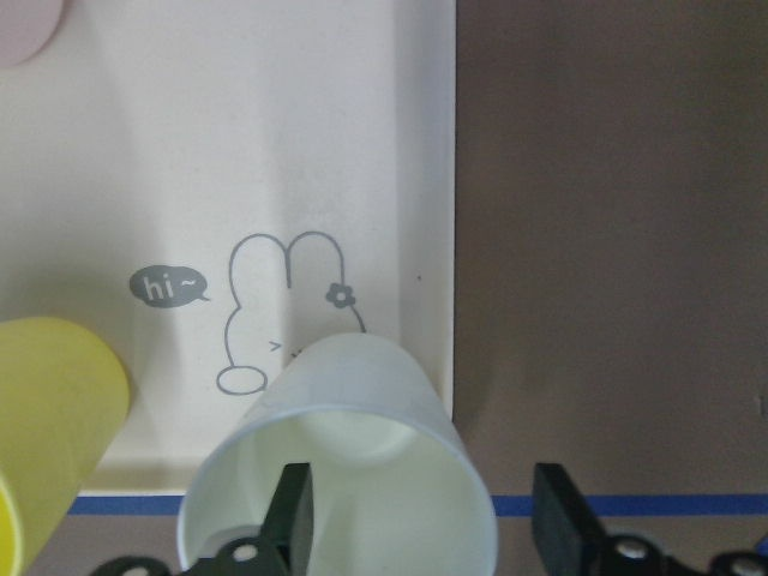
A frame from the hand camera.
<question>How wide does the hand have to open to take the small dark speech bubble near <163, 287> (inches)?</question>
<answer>Close to 0.6 inches.</answer>
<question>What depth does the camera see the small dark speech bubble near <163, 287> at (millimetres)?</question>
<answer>About 205 millimetres.</answer>
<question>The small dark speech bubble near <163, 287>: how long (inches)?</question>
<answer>close to 1.1 inches</answer>
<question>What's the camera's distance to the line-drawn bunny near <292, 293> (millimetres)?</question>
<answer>Looks like 205 millimetres.</answer>
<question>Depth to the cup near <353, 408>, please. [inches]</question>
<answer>About 5.0 inches.</answer>
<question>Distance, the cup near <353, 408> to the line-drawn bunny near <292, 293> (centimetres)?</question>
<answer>Roughly 8.7 centimetres.</answer>
